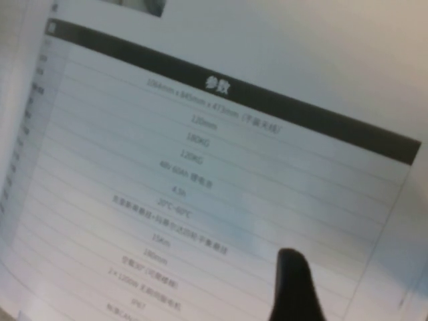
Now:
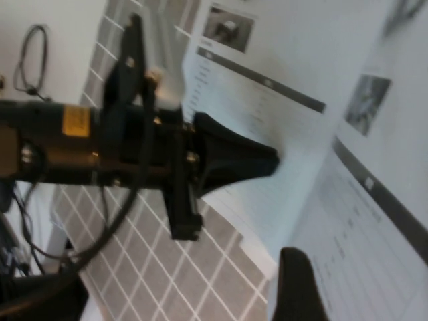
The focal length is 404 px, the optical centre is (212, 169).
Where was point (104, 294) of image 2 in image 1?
out of view
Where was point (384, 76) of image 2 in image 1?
out of view
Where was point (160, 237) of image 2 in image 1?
out of view
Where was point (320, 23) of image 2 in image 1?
out of view
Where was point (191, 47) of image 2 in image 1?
out of view
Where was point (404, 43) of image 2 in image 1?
out of view
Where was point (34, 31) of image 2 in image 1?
out of view
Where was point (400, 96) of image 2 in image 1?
out of view
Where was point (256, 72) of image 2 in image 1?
out of view
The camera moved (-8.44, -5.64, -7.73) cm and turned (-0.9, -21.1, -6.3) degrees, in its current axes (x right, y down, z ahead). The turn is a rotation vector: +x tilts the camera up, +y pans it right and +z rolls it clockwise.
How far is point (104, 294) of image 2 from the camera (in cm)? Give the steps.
Match in image 1: out of view, so can't triangulate
Depth ≈ 55.1 cm
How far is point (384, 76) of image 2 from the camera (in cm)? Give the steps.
Match in image 1: out of view, so can't triangulate
Depth ≈ 27.5 cm
